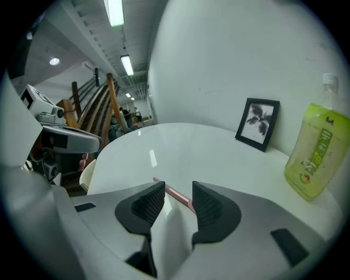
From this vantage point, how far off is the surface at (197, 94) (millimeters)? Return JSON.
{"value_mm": 499}
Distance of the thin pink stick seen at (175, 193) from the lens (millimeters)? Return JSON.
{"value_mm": 126}
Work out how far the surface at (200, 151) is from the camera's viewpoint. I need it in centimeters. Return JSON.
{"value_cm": 24.2}
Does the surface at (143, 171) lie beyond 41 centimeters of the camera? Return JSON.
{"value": false}
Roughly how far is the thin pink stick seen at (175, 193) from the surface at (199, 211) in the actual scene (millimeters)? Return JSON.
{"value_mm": 53}
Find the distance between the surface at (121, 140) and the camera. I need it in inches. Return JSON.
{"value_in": 18.7}
